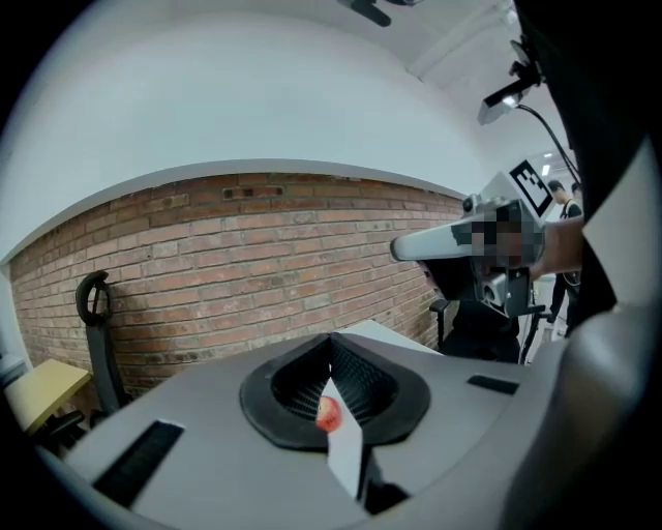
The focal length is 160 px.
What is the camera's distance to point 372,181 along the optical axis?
2.353 feet

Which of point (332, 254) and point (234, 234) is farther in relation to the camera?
point (332, 254)

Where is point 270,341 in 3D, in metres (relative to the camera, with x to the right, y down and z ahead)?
(-0.237, 0.294, 0.526)

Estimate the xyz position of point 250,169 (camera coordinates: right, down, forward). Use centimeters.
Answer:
(-27.0, -30.6, 42.9)

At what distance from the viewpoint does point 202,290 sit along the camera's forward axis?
0.43 meters

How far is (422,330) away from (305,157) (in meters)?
1.15

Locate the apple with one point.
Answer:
(327, 416)

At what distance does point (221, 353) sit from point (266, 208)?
55.3 cm

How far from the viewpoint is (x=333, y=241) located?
2.071ft

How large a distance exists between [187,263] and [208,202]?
0.22 metres

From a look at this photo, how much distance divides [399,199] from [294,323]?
2.690 feet

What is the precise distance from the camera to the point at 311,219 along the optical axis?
1.945ft

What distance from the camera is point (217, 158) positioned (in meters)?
0.33

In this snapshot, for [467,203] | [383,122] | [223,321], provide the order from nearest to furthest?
[467,203]
[223,321]
[383,122]

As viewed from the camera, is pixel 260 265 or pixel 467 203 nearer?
pixel 467 203

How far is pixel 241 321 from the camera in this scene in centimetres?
48.4

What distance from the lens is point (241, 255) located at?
0.49m

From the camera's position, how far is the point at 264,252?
52.1cm
